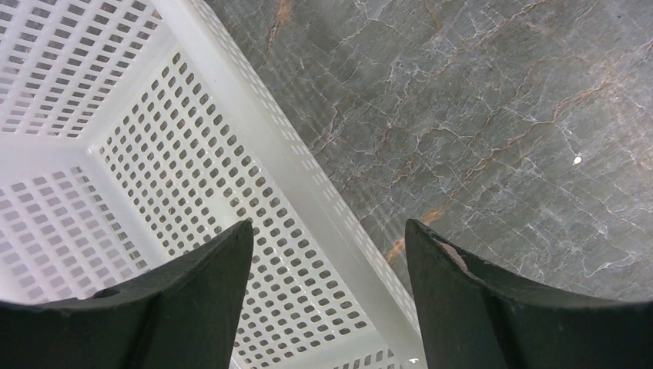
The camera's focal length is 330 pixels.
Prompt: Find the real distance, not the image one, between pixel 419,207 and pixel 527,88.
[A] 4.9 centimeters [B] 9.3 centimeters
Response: B

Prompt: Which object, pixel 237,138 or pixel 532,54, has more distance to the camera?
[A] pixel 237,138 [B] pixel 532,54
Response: A

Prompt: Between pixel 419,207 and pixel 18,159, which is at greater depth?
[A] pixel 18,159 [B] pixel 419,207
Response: A

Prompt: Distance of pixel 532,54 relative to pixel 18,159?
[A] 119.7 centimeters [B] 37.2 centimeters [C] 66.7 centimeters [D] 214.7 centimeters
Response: B

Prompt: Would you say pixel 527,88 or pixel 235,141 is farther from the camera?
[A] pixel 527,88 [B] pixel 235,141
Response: B

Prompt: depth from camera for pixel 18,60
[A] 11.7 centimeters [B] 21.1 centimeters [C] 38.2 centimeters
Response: B

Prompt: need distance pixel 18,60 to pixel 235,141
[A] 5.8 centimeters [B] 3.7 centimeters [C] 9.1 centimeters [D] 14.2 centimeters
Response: D

